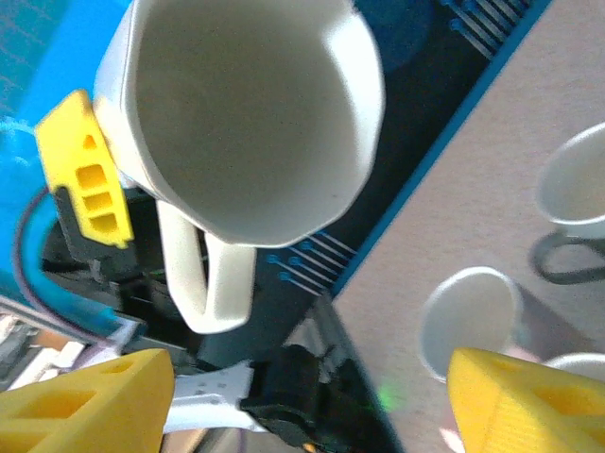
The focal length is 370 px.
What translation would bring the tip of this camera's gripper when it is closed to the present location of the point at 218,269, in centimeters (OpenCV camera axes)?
(-3.0, -2.2, 3.0)

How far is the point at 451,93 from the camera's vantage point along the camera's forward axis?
65.8cm

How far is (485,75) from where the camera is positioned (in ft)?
2.12

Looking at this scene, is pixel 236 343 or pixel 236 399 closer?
pixel 236 399

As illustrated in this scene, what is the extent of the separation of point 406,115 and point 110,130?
0.61 meters

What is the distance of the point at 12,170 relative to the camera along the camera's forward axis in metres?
0.58

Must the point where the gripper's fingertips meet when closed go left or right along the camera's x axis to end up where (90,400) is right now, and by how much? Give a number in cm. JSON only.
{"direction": "left", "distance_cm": 4.0}

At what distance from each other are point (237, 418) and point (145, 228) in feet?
0.94

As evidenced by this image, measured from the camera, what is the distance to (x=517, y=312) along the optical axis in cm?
21.8

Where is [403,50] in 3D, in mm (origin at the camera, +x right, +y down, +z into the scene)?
(169, -306, 624)

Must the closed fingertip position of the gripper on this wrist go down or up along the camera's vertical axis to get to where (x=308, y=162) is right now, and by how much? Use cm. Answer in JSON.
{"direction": "up", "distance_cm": 6.1}

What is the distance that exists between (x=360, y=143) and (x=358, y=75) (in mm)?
24

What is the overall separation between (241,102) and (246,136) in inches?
0.64

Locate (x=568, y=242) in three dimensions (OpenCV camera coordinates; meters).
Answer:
(0.178, 0.008, 0.247)

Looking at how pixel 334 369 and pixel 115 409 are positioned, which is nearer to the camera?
pixel 115 409

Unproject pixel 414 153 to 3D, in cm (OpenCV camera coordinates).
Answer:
(20.3, -14.1, 67.8)

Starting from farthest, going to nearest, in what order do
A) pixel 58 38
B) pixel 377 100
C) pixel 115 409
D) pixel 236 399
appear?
pixel 58 38 > pixel 236 399 > pixel 377 100 > pixel 115 409

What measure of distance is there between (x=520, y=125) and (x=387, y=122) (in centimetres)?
22.6

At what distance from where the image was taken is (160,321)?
297 mm

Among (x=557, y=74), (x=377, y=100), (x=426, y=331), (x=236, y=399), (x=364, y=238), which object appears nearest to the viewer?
(x=377, y=100)

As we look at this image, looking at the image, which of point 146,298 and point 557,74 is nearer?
point 146,298

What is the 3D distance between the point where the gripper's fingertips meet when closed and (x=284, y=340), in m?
0.68

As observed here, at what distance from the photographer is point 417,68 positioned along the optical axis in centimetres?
63.7

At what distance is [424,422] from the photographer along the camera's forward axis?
36.9 centimetres

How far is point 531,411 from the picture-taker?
0.06 meters

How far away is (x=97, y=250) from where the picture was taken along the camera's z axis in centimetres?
16.3

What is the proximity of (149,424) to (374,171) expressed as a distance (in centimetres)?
63.4
